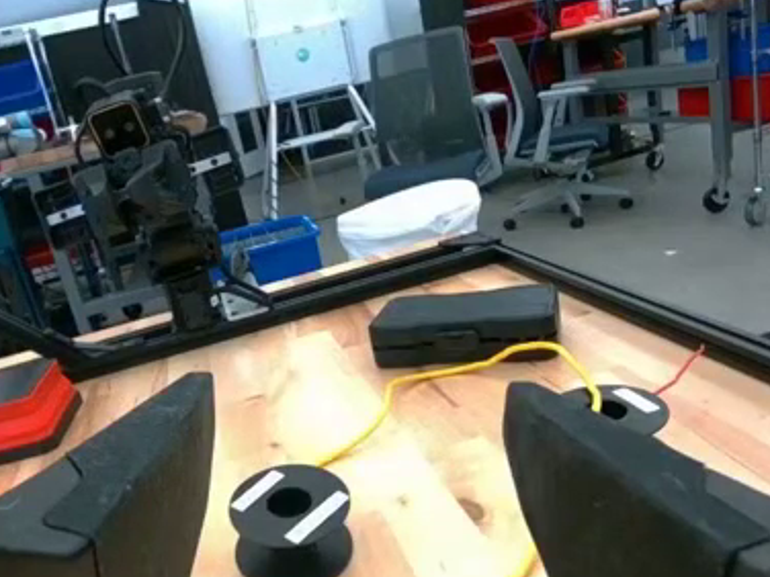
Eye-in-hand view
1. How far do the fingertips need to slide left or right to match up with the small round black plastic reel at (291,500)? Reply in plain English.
Roughly 0.018 m left.
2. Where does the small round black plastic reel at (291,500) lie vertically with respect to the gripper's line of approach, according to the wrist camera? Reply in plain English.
Jog 0.189 m down.
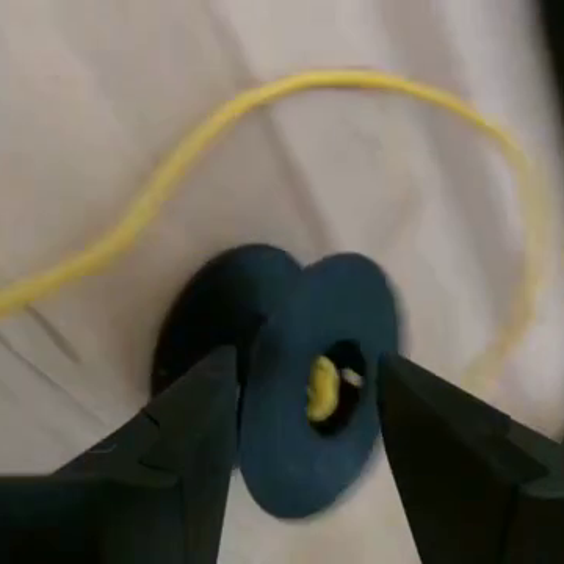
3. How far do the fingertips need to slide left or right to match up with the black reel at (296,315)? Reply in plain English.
Roughly 0.002 m left.
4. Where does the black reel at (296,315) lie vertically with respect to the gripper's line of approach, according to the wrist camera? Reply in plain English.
Jog 0.003 m up.
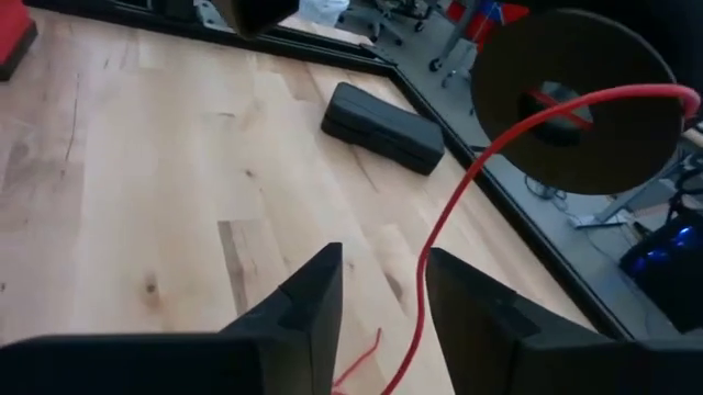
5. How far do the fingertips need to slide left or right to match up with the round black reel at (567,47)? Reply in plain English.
Roughly 0.051 m right.
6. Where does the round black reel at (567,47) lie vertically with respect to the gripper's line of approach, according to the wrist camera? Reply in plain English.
Jog 0.061 m up.
